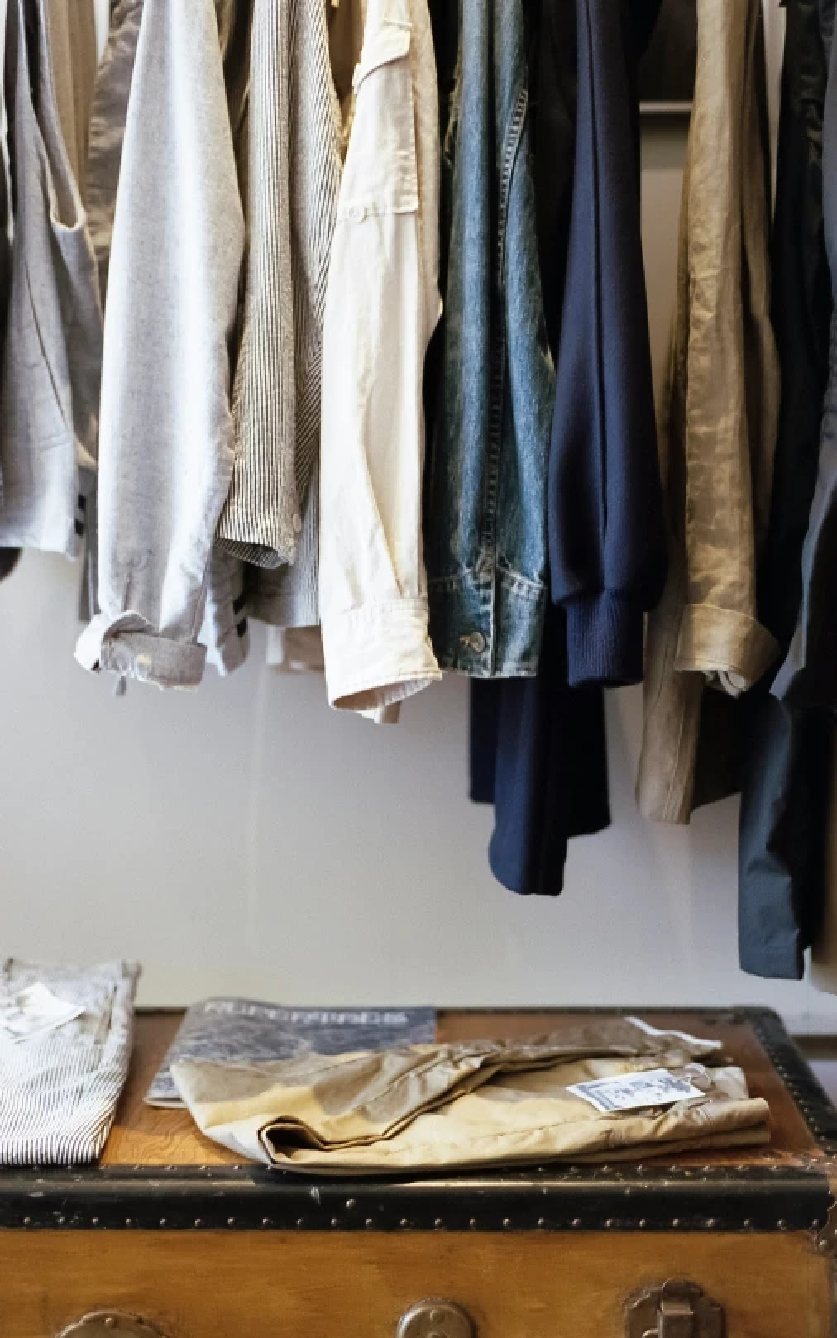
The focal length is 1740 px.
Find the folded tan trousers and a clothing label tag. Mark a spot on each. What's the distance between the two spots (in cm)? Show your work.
Folded tan trousers: pixel (470, 1103), depth ≈ 162.2 cm
Clothing label tag: pixel (637, 1090), depth ≈ 163.0 cm
Gap in the image plane ≈ 15.8 cm
Depth gap = 163.0 - 162.2 = 0.8 cm
Total distance = √(gap in the image plane² + depth gap²) = √(15.8² + 0.8²) = 15.8 cm
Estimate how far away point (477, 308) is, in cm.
149.4
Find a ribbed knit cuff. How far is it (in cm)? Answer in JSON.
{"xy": [604, 640], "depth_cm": 144.4}
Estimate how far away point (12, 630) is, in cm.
199.1
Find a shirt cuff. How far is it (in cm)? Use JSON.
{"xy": [139, 652], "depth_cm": 148.1}
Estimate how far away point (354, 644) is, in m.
1.469
